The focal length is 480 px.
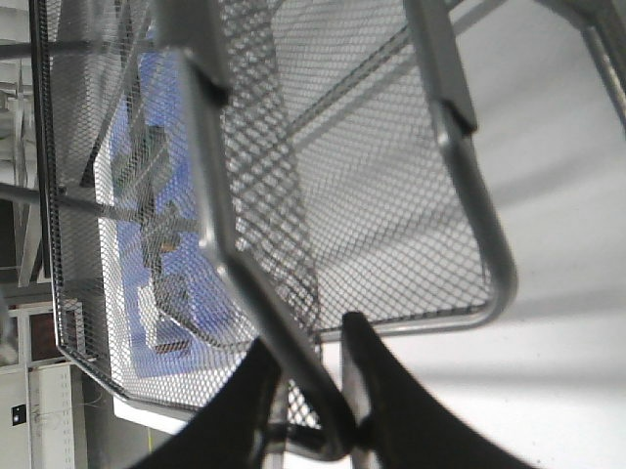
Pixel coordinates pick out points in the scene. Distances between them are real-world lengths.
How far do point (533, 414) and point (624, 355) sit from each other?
42 mm

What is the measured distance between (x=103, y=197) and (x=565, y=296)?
0.834 feet

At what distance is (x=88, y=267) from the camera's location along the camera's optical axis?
0.285 meters

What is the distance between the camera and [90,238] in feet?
0.948

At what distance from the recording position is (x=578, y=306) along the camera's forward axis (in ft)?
0.526

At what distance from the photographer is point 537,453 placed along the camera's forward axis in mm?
174

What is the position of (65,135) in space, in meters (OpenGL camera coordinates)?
(-0.150, 0.054, -0.298)

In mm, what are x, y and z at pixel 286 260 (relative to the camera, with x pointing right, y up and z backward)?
(-7, -12, -151)

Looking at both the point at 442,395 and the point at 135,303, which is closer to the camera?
the point at 442,395

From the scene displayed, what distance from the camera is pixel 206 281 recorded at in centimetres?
25.0

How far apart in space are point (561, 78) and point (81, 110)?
267mm

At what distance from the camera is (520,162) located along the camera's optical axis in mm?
175

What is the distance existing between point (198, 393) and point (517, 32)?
0.201m

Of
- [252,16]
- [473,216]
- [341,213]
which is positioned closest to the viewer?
[473,216]

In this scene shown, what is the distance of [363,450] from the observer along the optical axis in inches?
3.29

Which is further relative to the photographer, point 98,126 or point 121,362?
point 98,126

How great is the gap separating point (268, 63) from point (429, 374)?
0.487 feet

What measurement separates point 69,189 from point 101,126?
4.4cm

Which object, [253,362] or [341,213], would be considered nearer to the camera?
[253,362]

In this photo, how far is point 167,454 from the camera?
6.5 cm

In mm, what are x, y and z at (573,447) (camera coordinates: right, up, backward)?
(89, -76, -163)

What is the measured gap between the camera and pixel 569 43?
16.0cm

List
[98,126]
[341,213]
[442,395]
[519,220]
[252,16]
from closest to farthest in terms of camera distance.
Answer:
[252,16] → [519,220] → [442,395] → [341,213] → [98,126]
